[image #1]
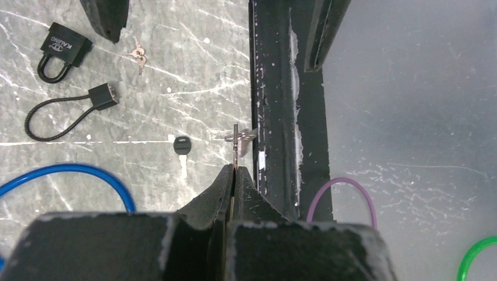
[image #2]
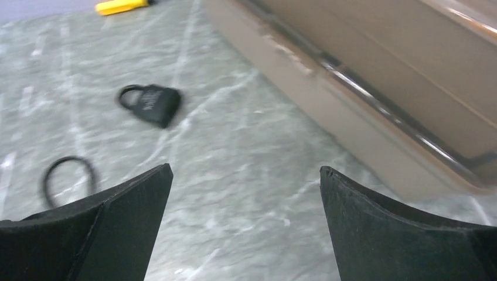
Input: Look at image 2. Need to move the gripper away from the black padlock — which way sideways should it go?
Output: Right
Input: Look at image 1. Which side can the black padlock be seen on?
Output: Left
